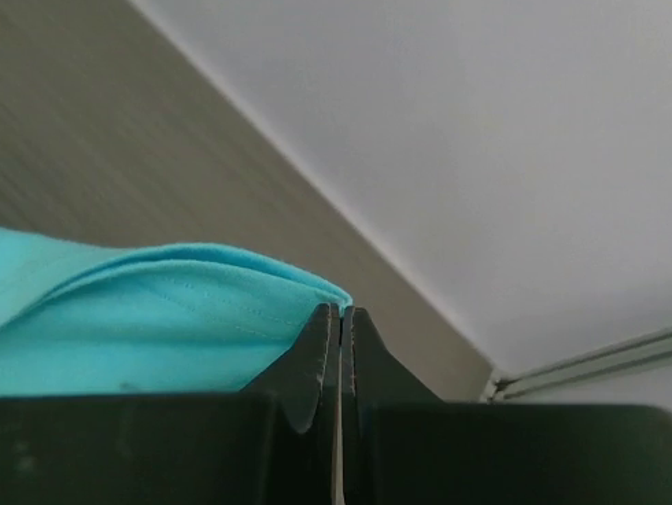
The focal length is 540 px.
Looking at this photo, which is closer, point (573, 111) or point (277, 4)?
point (573, 111)

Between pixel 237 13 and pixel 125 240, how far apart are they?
1.029 ft

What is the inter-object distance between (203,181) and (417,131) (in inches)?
10.47

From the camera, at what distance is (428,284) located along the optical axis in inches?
30.33

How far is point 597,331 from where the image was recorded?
0.672 meters

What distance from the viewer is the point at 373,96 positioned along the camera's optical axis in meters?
0.637

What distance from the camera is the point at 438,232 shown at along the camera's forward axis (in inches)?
27.98

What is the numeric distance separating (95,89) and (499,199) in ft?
1.624

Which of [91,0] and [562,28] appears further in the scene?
[91,0]

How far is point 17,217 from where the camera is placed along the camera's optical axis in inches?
21.18

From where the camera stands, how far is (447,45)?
555 millimetres

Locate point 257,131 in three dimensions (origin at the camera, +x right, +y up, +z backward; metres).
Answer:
(-0.107, 0.165, -0.735)

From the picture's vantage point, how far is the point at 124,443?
3.4 cm

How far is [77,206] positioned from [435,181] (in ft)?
1.342

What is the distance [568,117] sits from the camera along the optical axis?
53.4cm

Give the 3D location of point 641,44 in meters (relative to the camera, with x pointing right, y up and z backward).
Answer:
(0.269, 0.183, -0.463)

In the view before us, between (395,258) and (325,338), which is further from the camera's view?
(395,258)

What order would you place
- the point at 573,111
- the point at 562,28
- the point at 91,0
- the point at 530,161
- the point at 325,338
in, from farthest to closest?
the point at 91,0, the point at 530,161, the point at 573,111, the point at 562,28, the point at 325,338

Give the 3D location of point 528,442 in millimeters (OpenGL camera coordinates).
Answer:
(12, -12, -33)

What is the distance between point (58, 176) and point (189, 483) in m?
0.621

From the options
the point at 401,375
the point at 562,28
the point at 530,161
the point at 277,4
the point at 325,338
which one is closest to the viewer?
the point at 401,375

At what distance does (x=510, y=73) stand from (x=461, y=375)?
1.343ft

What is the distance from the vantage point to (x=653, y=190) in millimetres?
531
